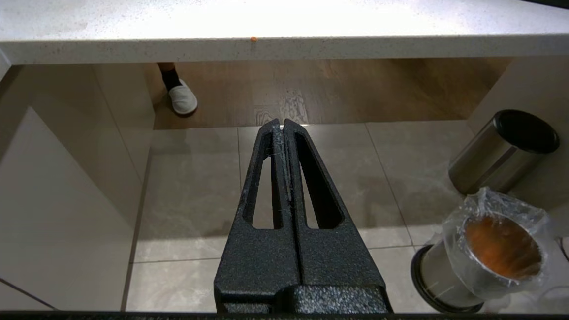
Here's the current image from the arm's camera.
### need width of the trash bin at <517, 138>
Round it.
21 centimeters

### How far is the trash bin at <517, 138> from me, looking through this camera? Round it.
114 centimeters

